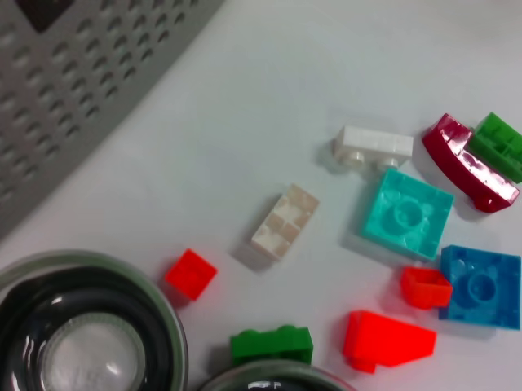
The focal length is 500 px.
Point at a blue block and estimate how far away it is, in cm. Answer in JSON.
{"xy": [484, 277], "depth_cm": 21.9}
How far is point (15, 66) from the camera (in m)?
0.134
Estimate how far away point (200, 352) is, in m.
0.206
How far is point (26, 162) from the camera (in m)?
0.171
